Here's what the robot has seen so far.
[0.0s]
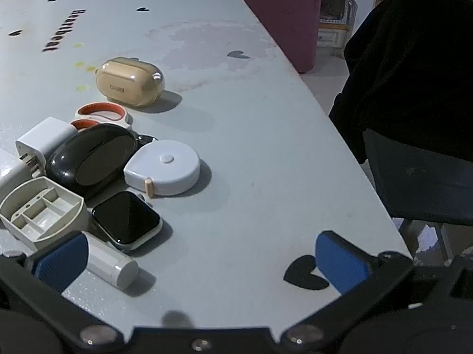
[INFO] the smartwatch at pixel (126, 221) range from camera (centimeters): 22.0
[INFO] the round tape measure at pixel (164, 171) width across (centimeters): 5.6
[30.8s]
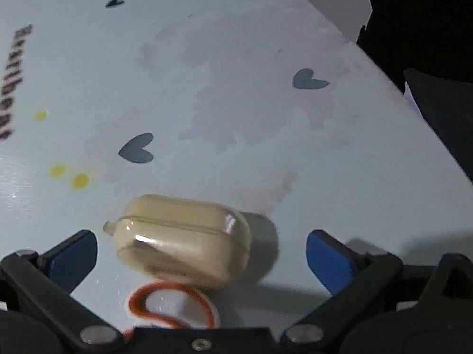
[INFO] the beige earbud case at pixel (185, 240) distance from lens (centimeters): 16.5
